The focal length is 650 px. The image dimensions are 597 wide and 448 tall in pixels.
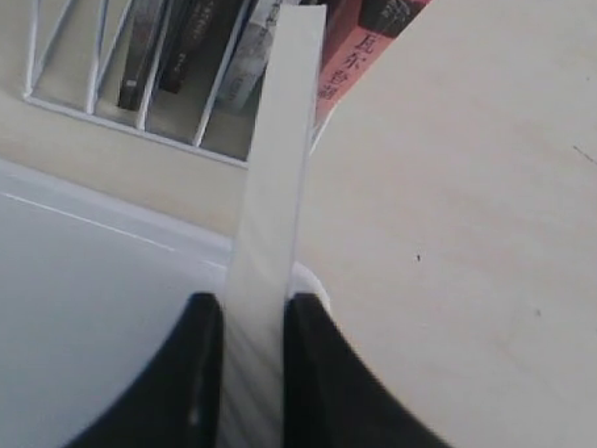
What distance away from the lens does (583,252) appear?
1.369 feet

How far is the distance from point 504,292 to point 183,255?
0.189 m

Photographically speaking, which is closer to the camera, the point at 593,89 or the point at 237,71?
the point at 237,71

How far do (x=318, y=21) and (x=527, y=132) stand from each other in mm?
328

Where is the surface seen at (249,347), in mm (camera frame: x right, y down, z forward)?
(-8, 20, 110)

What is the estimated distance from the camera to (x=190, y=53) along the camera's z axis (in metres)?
0.331

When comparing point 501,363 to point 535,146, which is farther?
point 535,146

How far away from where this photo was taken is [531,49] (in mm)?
461

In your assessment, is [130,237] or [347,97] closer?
[130,237]

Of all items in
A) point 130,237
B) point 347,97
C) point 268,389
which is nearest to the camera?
point 268,389

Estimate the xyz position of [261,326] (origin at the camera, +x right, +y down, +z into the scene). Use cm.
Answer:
(-0.6, 1.7, 11.2)

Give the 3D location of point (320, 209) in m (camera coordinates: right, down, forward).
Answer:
(0.012, -0.008, 0.376)

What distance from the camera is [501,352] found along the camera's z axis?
1.249ft

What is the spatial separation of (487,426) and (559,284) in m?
0.099

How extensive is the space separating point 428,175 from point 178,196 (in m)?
0.156

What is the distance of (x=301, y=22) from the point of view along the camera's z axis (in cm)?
14.3

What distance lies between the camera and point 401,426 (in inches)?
3.15

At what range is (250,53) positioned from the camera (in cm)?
31.9

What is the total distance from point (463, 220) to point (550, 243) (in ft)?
0.187

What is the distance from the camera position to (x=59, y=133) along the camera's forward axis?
1.135 ft

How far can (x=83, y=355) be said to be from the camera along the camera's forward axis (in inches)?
12.25

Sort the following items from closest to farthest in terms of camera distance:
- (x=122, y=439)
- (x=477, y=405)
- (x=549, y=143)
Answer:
(x=122, y=439) < (x=477, y=405) < (x=549, y=143)

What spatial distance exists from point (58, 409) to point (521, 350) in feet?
0.820
